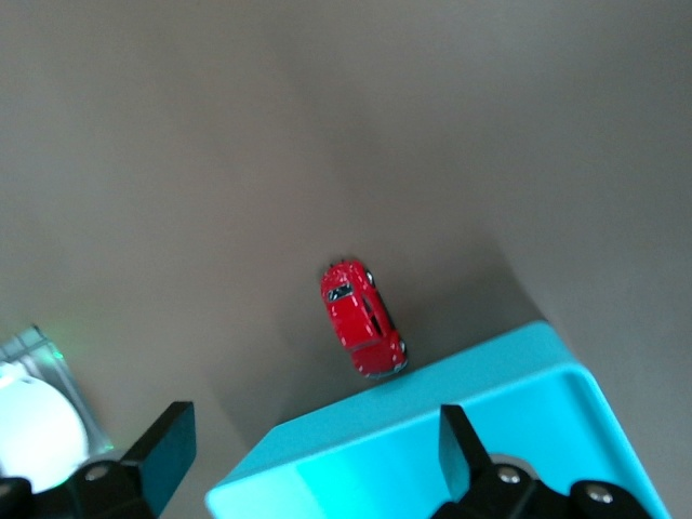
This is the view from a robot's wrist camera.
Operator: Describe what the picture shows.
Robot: A small red toy car sits on a plain grey surface beside a bright blue container, with black gripper parts and a glowing white light at the bottom of the view.
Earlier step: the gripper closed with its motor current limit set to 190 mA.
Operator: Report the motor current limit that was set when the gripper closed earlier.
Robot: 190 mA
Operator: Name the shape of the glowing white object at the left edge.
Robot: round, like a disc
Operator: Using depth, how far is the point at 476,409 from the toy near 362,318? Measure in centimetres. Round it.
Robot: 12 cm
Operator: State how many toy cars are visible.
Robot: There is one toy car.
